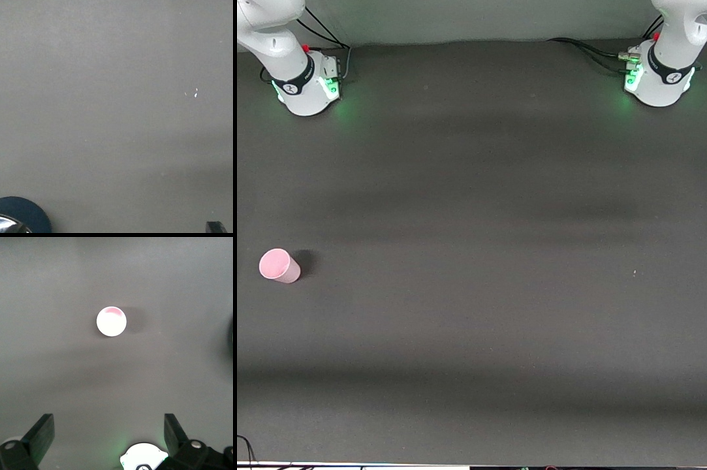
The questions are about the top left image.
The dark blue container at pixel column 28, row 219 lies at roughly 23.2 inches from the camera.
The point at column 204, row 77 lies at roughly 21.7 inches from the camera.
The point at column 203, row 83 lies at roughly 21.7 inches from the camera.
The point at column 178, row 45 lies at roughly 21.4 inches from the camera.
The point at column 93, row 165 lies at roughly 23.7 inches from the camera.
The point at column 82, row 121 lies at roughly 23.1 inches from the camera.
